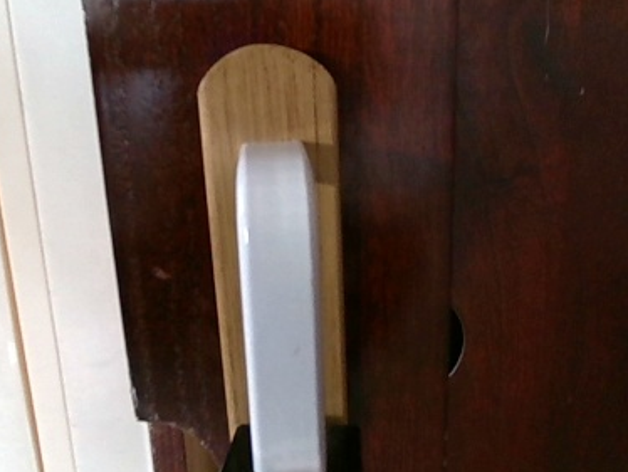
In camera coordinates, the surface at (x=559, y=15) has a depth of 21.0 cm.
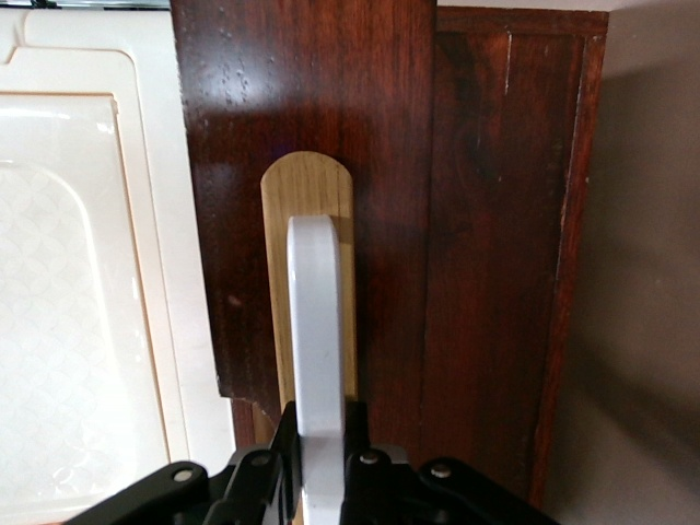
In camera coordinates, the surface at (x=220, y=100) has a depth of 13.4 cm.
